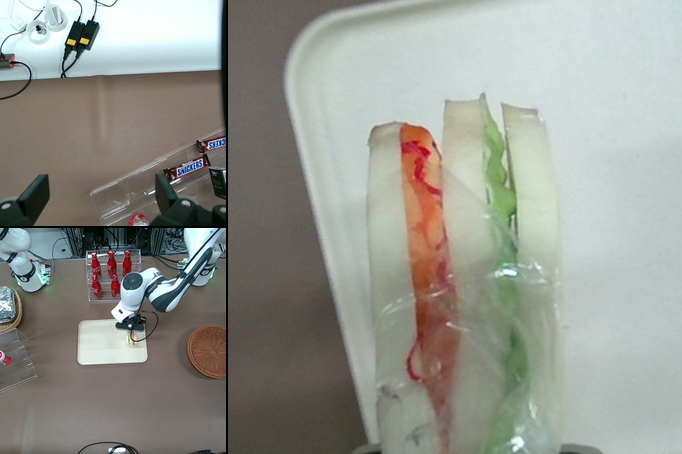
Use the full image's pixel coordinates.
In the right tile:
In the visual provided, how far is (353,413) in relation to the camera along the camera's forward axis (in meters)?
0.307

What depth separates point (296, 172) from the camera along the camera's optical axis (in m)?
0.294

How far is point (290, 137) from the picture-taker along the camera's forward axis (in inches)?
11.50

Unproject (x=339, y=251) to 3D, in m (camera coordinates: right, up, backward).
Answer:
(-0.057, -0.013, -0.288)

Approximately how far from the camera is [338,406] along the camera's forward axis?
30.8 cm

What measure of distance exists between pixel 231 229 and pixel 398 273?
20.0 cm

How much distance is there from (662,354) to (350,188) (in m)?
0.179

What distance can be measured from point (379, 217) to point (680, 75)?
0.605 feet

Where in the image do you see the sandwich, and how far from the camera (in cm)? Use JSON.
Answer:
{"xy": [464, 322], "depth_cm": 12.6}

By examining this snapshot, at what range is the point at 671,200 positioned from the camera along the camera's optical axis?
0.263 meters

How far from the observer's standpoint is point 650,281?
27.0 centimetres

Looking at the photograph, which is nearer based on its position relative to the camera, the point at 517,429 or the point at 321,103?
the point at 517,429

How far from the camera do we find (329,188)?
28.7 cm

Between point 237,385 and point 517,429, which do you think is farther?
point 237,385

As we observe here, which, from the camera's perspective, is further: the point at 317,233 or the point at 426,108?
the point at 317,233

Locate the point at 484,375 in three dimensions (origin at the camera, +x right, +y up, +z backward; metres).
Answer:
(0.007, -0.033, -0.123)

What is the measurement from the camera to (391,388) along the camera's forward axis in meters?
0.124

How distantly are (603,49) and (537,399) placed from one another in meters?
0.191
